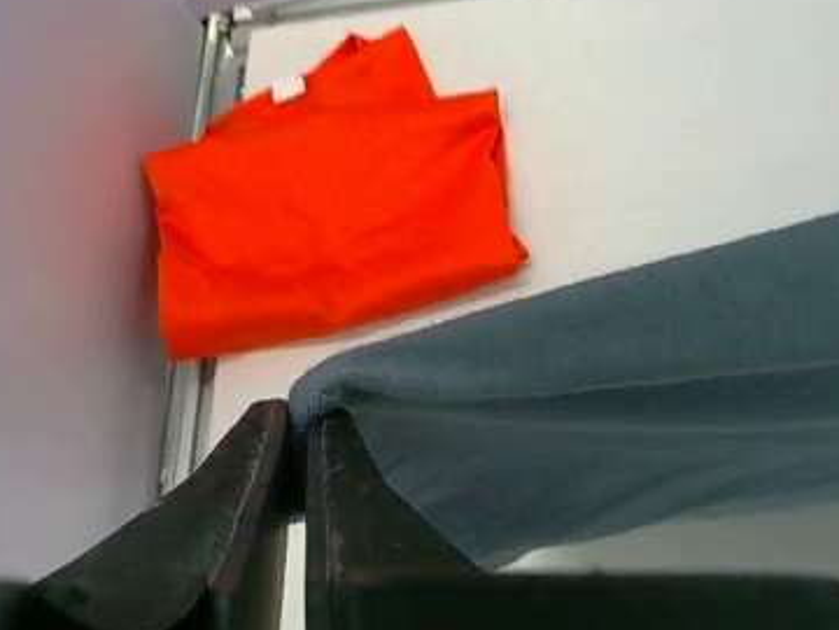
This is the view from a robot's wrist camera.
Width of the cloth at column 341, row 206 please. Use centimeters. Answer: roughly 25.0 cm
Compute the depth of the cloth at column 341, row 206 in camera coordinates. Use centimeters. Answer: roughly 63.6 cm
